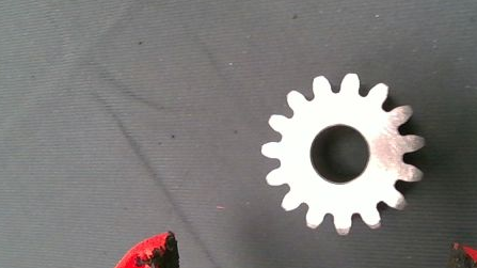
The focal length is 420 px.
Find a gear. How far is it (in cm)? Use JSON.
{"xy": [330, 109], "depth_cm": 10.6}
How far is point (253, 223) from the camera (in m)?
0.139
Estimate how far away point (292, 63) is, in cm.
13.3
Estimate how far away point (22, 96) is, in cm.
16.3
